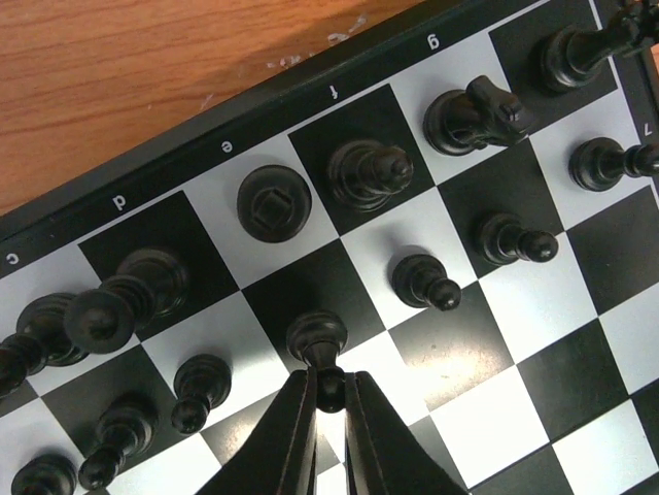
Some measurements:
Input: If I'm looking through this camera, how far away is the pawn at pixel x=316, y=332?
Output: 0.099 m.
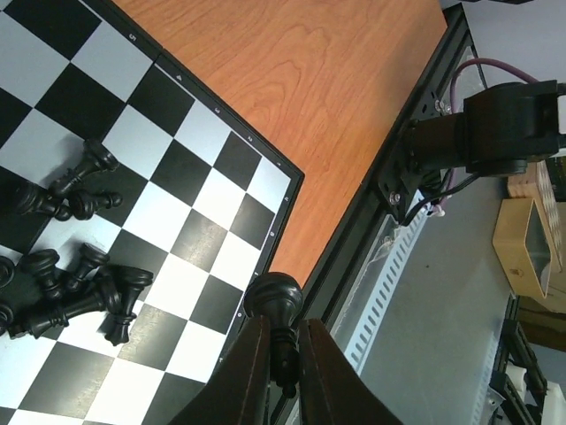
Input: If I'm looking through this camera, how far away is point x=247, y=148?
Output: 0.253 m.
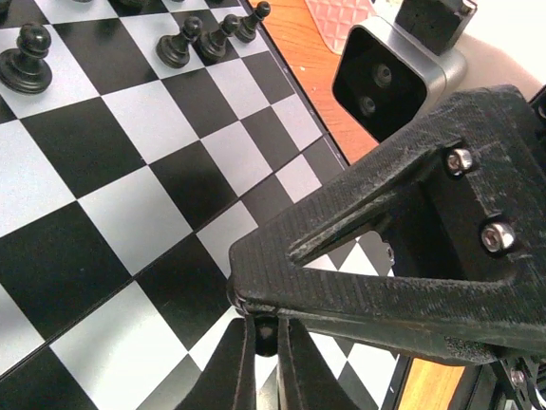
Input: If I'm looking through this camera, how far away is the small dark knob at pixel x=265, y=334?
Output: 0.087 m.
